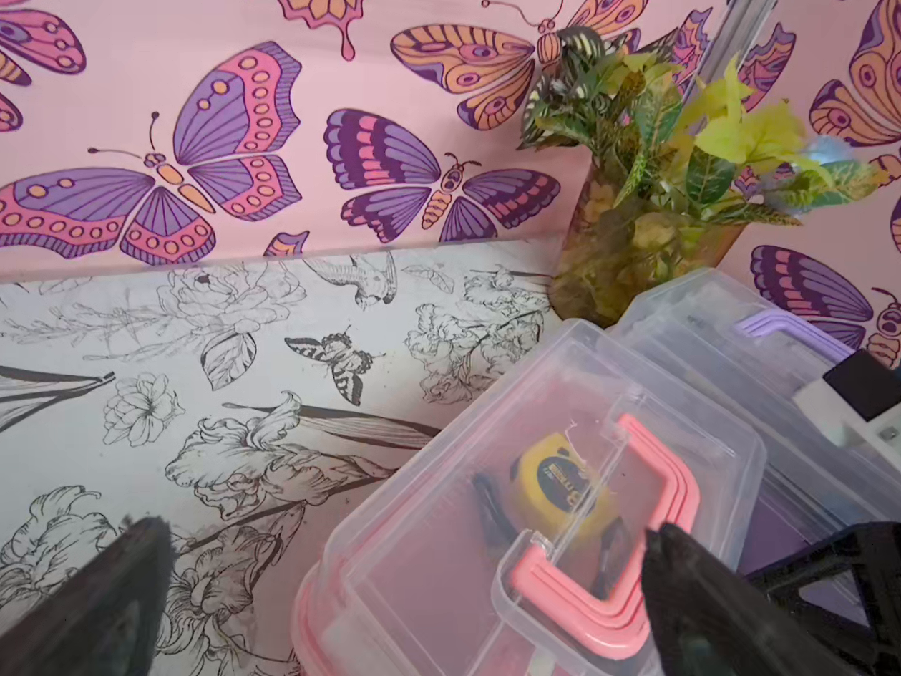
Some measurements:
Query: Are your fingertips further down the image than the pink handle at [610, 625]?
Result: no
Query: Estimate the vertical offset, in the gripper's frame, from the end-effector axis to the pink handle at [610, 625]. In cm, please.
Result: 12.8 down
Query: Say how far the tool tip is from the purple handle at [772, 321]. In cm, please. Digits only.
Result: 41.7
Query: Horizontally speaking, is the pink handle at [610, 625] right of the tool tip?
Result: yes
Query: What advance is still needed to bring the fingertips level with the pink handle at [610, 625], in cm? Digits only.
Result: 5.6
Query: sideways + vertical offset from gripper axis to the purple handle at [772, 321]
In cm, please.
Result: 29.5 to the right / 12.0 down
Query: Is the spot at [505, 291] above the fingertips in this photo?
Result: yes
